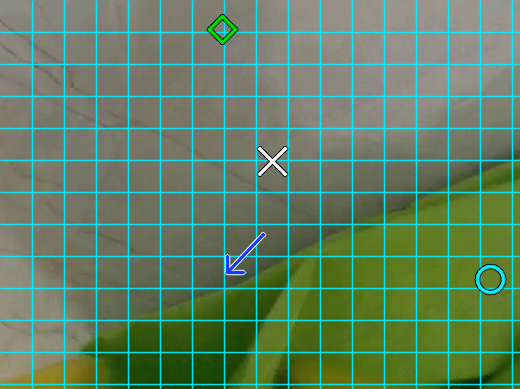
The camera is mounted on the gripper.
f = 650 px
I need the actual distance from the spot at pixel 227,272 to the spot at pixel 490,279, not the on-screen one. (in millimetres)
37
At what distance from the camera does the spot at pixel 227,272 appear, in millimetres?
95
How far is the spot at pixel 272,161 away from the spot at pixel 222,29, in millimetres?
20
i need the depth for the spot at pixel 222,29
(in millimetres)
79
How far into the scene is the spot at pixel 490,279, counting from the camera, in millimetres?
96
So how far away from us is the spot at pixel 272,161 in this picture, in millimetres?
89
